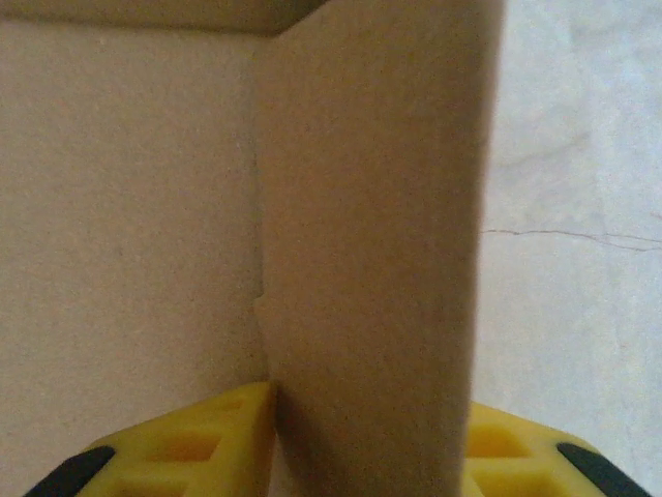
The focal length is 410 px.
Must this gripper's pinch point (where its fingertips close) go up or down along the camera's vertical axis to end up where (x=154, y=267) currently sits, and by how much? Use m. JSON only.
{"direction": "up", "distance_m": 0.031}

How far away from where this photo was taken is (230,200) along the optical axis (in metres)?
0.090

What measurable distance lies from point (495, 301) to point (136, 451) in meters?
0.082

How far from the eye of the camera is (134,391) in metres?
0.098

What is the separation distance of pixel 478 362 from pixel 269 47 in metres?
0.087

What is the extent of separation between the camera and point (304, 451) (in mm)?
82

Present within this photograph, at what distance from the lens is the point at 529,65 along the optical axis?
0.088m

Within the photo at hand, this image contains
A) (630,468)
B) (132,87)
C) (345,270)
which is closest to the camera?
(345,270)

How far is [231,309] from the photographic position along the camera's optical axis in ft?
0.309

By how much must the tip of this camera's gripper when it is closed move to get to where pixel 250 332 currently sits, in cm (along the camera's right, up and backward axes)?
(-1.9, 1.6, -0.3)

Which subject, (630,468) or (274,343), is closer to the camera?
(274,343)

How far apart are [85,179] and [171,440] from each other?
5.7 centimetres

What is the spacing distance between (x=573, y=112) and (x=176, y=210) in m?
0.092

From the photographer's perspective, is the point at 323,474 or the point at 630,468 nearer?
the point at 323,474

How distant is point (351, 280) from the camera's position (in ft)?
0.207

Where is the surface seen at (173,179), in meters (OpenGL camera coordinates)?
(-0.033, 0.015, -0.089)

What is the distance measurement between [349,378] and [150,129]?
65 mm

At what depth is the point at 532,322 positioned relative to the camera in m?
0.101

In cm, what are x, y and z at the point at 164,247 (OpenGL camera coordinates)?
(-3.6, 0.0, -9.2)

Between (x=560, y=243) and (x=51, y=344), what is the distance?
123 mm

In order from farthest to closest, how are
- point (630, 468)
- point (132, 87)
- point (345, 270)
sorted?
1. point (630, 468)
2. point (132, 87)
3. point (345, 270)

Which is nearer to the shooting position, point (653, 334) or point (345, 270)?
point (345, 270)

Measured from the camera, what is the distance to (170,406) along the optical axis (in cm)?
9.9

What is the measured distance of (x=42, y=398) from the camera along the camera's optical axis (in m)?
0.097

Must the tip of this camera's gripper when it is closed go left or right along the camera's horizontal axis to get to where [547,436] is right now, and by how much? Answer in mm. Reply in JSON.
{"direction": "right", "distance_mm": 34}

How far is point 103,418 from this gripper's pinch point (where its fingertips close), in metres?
0.057

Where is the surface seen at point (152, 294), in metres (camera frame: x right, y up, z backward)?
(-0.040, -0.010, -0.094)
